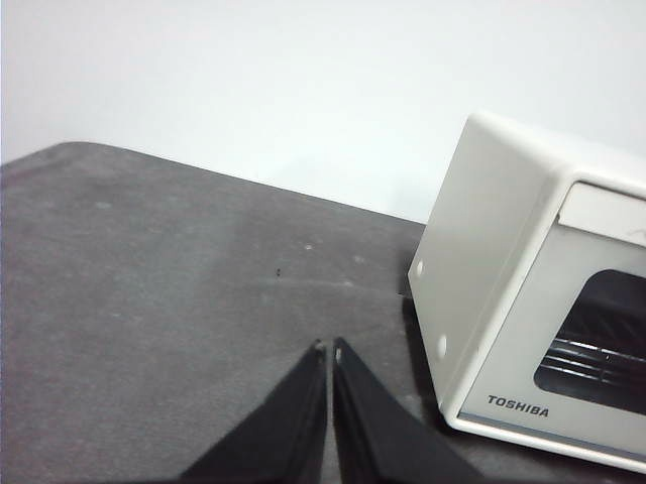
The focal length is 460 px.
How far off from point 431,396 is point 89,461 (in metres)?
0.241

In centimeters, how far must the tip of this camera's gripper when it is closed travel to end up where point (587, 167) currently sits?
18.2

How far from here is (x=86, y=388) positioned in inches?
11.23

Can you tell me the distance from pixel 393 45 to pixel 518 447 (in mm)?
520

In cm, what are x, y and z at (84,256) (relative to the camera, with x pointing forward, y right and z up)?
(41.7, -22.3, -1.3)

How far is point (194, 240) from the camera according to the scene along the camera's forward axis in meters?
0.500

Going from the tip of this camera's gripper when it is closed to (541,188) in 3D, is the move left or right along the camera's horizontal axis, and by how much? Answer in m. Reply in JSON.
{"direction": "right", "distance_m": 0.113}

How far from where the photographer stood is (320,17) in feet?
2.054

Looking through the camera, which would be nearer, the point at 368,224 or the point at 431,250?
the point at 431,250

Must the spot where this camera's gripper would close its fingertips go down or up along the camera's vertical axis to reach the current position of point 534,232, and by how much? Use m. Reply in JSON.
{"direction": "up", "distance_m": 0.035}

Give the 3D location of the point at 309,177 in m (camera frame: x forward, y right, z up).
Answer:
(0.719, -0.033, 0.102)

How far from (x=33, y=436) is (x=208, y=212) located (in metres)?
0.361

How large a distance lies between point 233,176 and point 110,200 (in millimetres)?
222

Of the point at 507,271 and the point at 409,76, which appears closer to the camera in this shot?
the point at 507,271

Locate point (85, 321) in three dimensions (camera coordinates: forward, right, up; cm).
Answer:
(34.0, -18.1, -5.8)

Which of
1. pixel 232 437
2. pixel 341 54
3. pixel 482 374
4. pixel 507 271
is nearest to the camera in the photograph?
pixel 232 437

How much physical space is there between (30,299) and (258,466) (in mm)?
350

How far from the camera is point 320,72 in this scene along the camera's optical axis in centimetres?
65.3

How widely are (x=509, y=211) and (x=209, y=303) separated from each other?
25.7 centimetres

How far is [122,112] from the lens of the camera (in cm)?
68.1

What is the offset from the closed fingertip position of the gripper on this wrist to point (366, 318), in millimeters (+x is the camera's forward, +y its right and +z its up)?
(325, 35, -45)

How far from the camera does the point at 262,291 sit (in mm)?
441

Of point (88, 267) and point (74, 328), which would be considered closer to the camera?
point (74, 328)

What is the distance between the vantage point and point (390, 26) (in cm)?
62.7

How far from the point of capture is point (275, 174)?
2.355 ft

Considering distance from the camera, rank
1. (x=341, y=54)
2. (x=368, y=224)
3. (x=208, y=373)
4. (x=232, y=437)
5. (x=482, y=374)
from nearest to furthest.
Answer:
1. (x=232, y=437)
2. (x=482, y=374)
3. (x=208, y=373)
4. (x=341, y=54)
5. (x=368, y=224)

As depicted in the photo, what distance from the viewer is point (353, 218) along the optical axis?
0.701 metres
